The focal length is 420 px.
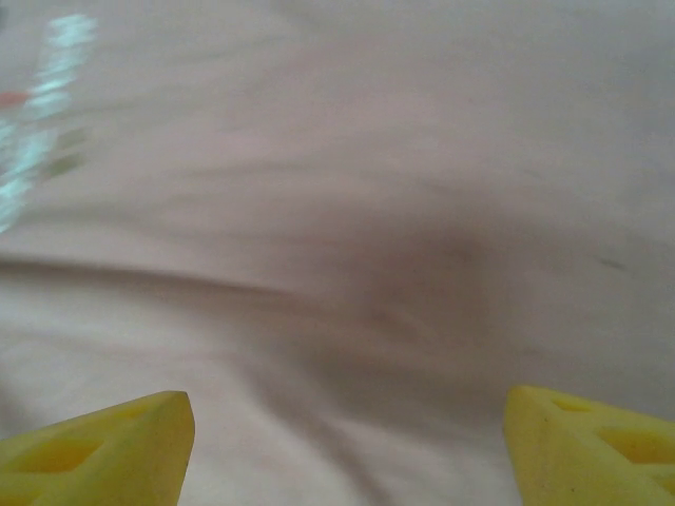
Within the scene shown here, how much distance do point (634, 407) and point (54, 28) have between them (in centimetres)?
31.0

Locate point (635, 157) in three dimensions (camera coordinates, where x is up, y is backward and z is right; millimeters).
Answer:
(42, -175, 127)

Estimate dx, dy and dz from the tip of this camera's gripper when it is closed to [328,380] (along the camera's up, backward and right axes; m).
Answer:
(-0.013, -0.067, -0.005)

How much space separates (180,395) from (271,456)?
0.08 m

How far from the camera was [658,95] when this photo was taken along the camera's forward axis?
181 mm

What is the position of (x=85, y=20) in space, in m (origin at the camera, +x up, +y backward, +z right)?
(0.120, -0.209, -0.127)

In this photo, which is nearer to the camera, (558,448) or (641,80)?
(558,448)

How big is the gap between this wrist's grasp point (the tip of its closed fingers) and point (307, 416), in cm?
7.1

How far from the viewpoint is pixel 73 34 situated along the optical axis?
0.680 feet

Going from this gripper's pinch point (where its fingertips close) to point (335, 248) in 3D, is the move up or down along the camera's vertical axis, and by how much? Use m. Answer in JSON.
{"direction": "up", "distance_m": 0.038}

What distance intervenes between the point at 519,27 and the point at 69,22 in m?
0.22

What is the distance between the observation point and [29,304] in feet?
0.57

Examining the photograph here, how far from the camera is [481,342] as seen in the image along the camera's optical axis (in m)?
0.16

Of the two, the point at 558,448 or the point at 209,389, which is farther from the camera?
the point at 209,389

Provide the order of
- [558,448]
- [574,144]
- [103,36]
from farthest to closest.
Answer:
[103,36], [574,144], [558,448]

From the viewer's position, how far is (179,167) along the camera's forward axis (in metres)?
0.19

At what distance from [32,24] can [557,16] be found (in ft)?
0.85

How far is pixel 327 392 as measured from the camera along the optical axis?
159mm

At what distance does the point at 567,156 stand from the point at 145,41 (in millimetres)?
206

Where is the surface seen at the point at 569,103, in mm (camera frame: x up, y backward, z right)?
(68, -183, 103)

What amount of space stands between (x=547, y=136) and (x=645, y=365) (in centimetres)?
9.9

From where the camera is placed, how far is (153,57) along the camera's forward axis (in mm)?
201

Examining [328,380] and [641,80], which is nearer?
[328,380]

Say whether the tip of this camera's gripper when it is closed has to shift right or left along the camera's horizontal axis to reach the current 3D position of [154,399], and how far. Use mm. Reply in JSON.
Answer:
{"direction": "left", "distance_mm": 39}

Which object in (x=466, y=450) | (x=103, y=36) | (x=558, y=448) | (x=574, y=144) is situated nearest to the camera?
(x=558, y=448)

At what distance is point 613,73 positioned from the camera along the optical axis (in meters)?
0.18

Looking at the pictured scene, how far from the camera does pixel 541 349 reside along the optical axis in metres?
0.16
